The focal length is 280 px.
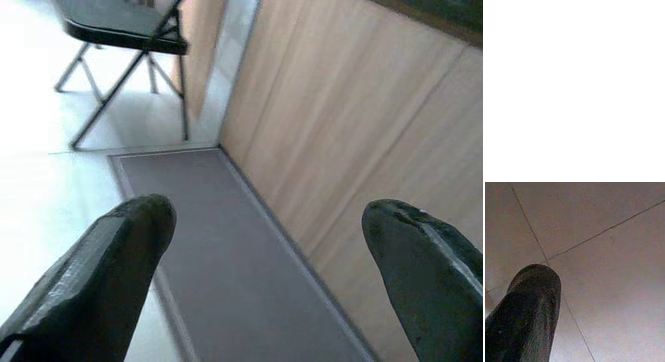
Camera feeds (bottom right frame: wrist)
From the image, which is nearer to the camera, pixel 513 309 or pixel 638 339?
pixel 513 309

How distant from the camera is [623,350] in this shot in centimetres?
69.6

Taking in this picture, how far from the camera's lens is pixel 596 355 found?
724mm

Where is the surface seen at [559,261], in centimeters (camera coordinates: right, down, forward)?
(-3.7, -2.9, 72.3)

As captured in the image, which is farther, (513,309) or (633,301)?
(633,301)

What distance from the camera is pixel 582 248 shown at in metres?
0.70

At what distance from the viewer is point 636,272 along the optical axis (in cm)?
66.2

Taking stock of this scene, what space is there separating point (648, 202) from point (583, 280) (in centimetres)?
25.2

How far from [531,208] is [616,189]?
0.23 m

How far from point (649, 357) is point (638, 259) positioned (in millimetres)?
247

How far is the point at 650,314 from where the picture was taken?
66.3cm

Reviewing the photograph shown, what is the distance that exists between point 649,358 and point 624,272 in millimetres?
224

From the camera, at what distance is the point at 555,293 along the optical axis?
0.325 feet

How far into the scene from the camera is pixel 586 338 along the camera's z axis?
72.6 cm

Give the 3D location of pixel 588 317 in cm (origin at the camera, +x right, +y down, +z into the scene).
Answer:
(3.7, 11.7, 71.8)

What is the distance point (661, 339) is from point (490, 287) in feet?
1.55

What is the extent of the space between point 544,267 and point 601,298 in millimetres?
606

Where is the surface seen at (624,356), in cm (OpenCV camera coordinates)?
(12.6, 21.3, 69.7)

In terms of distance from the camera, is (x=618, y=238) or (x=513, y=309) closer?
(x=513, y=309)

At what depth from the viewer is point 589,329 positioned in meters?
0.72

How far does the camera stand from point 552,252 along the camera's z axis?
28.57 inches
